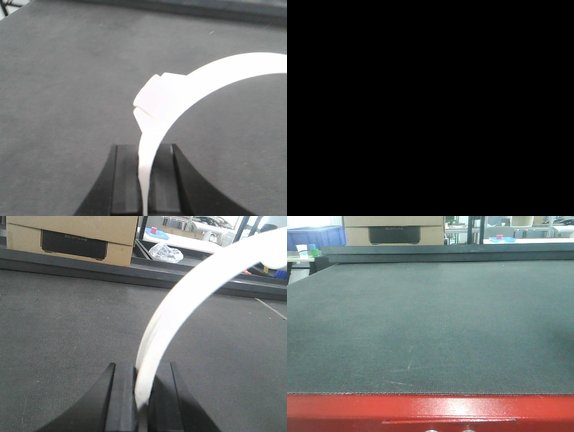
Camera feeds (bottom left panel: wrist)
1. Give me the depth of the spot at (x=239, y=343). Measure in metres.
0.749
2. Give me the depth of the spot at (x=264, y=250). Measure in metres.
0.088
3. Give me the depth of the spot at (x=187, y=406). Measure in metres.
0.080
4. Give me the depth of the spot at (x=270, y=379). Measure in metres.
0.612
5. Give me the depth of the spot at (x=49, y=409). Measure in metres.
0.388
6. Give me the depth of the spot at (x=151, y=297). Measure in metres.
0.906
